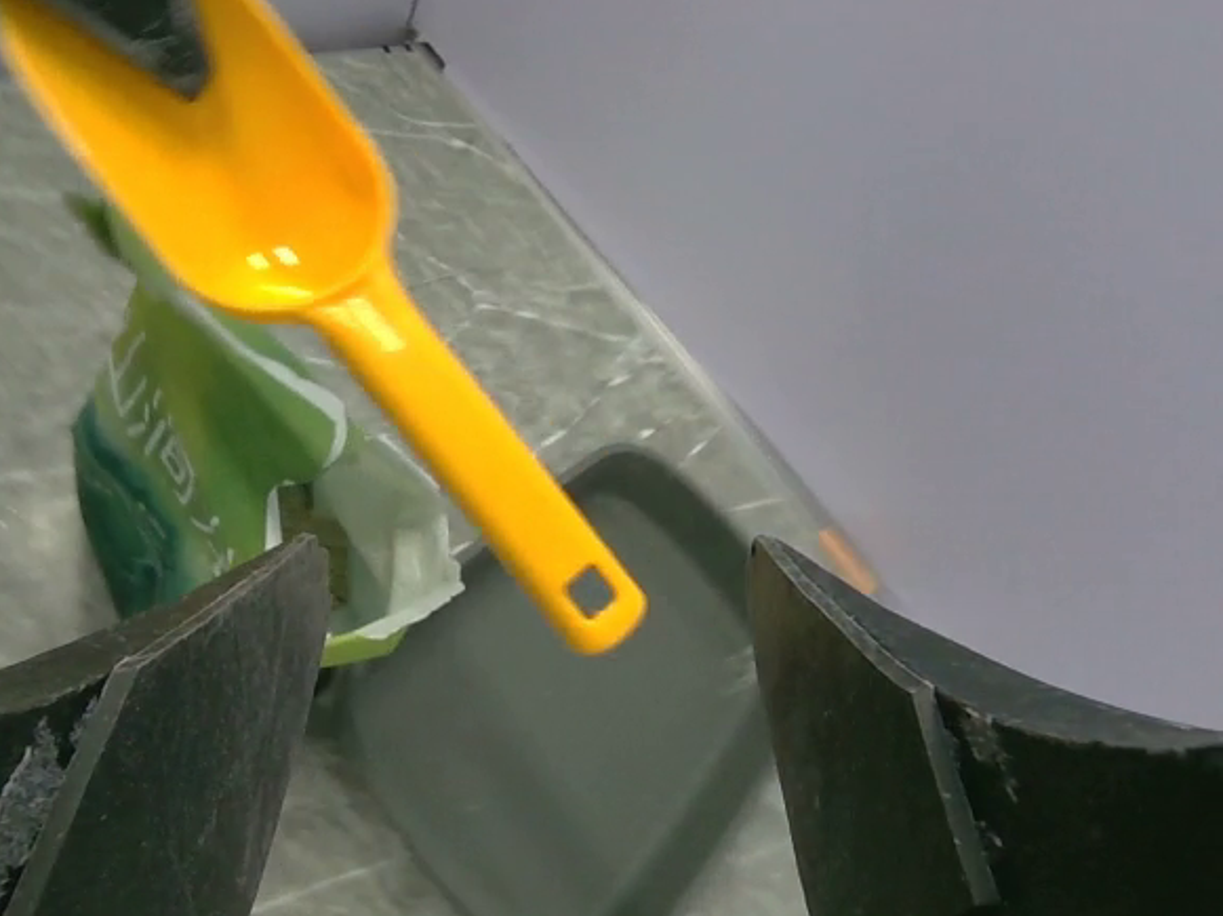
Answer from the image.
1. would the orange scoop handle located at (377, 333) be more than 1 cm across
yes
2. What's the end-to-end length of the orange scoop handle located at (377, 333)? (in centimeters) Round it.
11
